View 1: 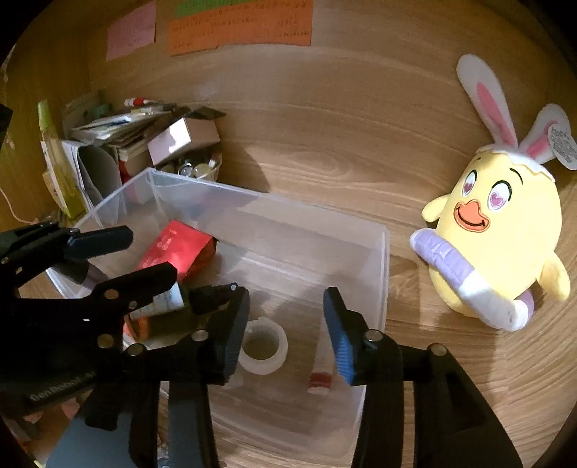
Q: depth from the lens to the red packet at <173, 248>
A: 19.6 cm.
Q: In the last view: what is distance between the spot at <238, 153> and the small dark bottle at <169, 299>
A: 22.8 cm.
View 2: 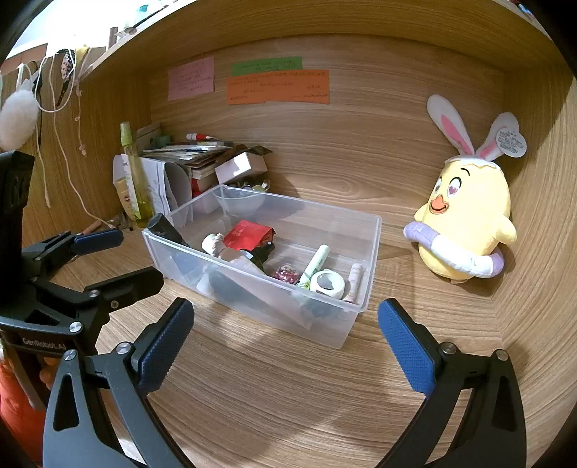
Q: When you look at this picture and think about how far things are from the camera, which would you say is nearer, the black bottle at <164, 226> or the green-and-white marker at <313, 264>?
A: The black bottle.
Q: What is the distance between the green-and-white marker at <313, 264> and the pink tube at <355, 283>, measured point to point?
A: 5.7 cm.
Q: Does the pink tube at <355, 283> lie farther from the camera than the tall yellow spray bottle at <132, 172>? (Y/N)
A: N.
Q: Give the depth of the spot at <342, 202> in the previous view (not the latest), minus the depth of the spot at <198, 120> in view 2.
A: -12.7 cm.
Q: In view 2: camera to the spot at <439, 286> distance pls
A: 25.6 cm.
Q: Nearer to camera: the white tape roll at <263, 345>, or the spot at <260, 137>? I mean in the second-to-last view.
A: The white tape roll at <263, 345>.
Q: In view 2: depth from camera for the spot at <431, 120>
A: 26.6 cm.
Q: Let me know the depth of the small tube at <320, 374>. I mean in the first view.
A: 13.5 cm.
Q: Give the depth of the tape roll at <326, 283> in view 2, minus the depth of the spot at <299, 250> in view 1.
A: 4.1 cm.
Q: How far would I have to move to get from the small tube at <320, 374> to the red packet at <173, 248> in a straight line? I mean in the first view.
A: 17.0 cm.
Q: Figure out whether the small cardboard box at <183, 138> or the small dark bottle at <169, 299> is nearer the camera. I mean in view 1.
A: The small dark bottle.
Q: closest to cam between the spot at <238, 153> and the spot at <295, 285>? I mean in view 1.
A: The spot at <295, 285>.
